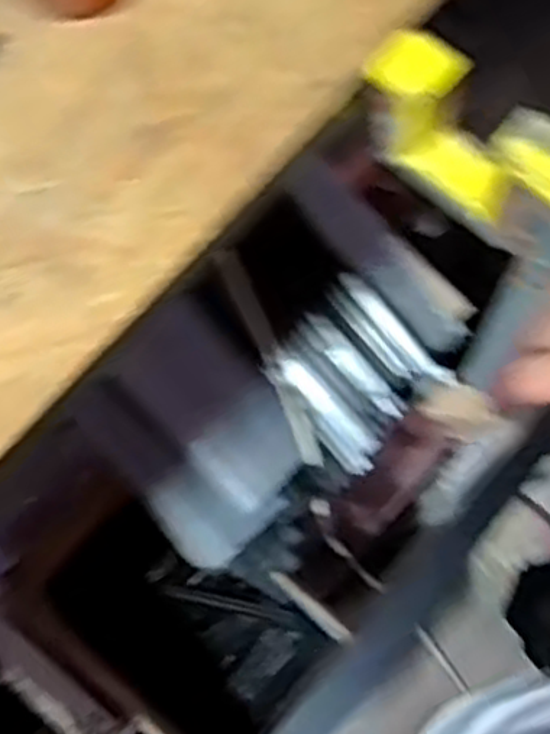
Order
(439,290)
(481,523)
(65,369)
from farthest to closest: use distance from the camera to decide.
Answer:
(481,523), (439,290), (65,369)

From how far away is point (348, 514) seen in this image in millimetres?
1314

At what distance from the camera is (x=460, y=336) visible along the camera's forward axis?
107.2 cm

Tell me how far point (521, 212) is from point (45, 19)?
366 millimetres

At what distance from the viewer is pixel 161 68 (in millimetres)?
673

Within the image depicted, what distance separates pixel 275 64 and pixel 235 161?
8.0 centimetres

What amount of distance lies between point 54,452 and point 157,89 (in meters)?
0.65

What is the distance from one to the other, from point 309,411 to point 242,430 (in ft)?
0.23

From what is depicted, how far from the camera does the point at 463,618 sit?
1436 mm

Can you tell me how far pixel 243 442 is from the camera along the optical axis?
1015mm

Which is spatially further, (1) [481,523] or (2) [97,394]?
(1) [481,523]

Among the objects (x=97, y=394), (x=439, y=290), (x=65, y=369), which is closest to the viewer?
(x=65, y=369)

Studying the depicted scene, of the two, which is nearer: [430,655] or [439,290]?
[439,290]

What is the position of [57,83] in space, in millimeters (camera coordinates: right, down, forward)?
(-149, -194, 670)

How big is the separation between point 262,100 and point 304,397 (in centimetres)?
41.9

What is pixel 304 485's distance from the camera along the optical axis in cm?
102.6

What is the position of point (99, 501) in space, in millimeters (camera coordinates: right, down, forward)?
(-216, 164, 1238)

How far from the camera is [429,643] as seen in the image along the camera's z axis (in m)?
1.44

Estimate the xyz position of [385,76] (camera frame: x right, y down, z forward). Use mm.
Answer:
(77, -202, 680)

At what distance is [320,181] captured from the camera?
106.4cm

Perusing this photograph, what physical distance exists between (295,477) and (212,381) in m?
0.13

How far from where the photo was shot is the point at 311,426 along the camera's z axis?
1.02 meters

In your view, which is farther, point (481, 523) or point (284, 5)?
point (481, 523)
